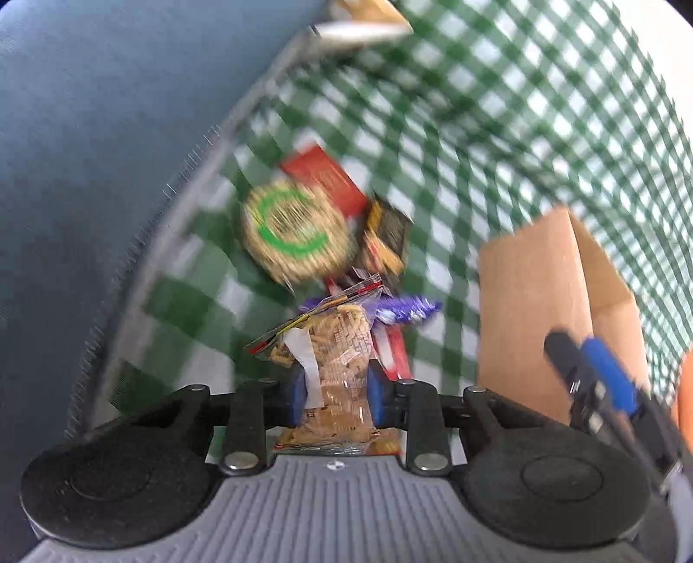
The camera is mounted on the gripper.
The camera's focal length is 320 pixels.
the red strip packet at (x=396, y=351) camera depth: 10 inches
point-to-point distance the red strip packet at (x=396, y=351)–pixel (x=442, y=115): 15 inches
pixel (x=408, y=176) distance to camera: 14 inches
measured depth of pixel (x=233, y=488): 2 inches
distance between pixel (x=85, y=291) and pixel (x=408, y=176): 13 inches
